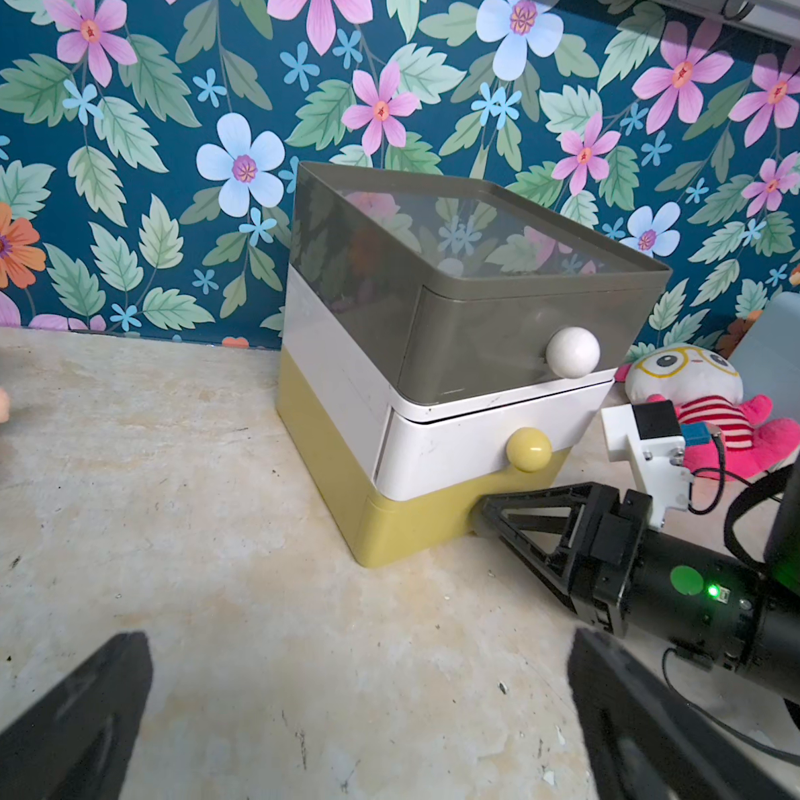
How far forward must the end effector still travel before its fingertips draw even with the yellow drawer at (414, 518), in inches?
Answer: 7.1 in.
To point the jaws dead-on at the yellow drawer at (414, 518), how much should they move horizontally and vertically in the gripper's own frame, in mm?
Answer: 31 mm right, then 122 mm down.
